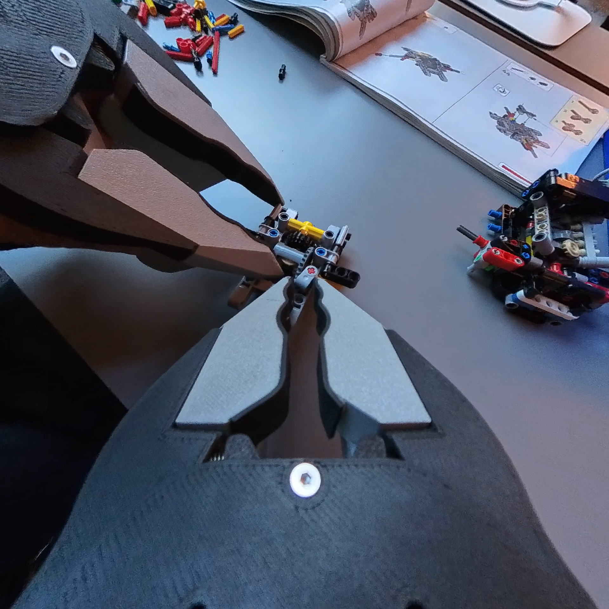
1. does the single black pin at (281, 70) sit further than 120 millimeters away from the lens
yes
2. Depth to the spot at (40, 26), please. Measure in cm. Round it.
8 centimeters
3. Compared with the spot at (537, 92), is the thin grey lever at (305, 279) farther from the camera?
no
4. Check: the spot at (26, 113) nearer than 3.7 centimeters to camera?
no
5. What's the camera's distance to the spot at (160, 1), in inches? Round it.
10 inches
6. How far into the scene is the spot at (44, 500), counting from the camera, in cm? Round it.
13 centimeters
